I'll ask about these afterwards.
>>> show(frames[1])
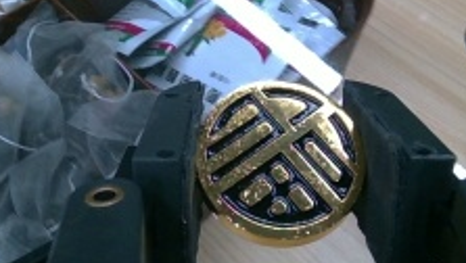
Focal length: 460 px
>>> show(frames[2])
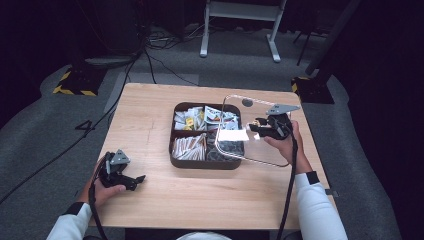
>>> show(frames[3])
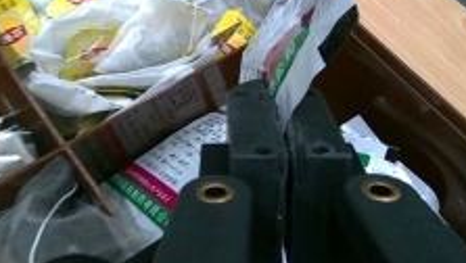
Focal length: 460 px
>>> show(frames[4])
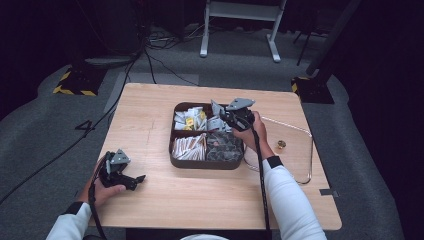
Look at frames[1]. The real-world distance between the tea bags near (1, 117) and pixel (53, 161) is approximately 3 cm.
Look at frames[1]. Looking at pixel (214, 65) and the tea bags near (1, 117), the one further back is pixel (214, 65).
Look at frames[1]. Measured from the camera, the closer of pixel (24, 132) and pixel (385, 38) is pixel (24, 132).
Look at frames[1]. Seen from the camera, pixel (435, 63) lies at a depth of 28 cm.
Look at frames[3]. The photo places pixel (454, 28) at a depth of 31 cm.
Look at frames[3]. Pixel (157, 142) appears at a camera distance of 20 cm.
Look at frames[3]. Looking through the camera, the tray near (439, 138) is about 19 cm away.
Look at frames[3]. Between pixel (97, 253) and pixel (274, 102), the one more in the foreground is pixel (274, 102).
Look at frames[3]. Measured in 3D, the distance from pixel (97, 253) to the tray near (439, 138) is 14 cm.
